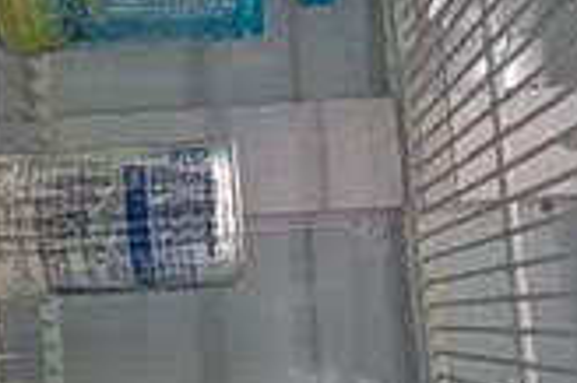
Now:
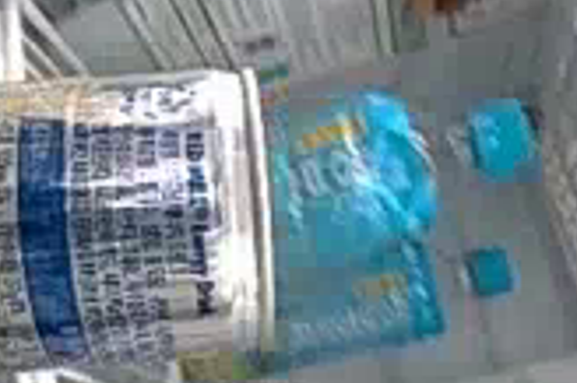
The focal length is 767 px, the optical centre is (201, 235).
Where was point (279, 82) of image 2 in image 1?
out of view
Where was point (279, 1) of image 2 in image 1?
out of view
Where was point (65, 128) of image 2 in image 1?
moved
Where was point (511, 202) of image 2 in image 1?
out of view
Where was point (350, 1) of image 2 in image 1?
out of view
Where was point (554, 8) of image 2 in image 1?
out of view
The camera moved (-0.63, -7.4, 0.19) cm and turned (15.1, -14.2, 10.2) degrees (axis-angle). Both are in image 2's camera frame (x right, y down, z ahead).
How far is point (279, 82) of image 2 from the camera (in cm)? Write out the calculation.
Same point in image 1: out of view, so can't triangulate
Depth by eye ≈ 51.4 cm
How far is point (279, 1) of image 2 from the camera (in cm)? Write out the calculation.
Same point in image 1: out of view, so can't triangulate
Depth by eye ≈ 43.9 cm
